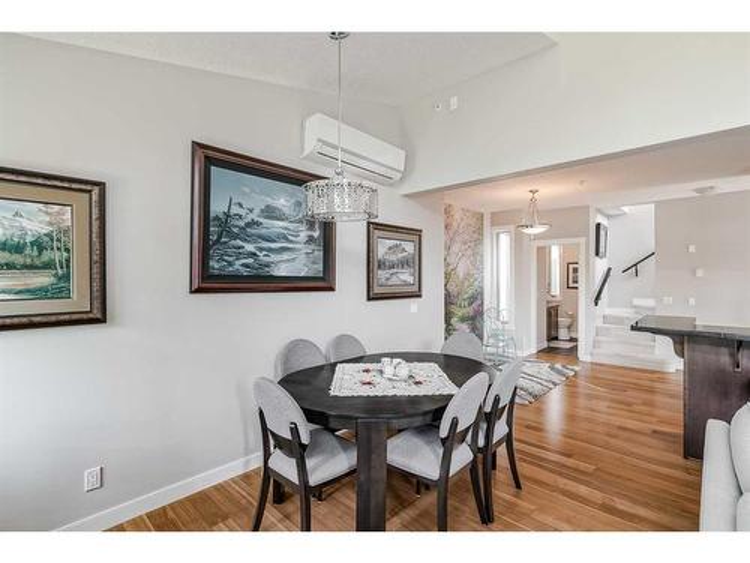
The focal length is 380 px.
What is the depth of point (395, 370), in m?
2.334
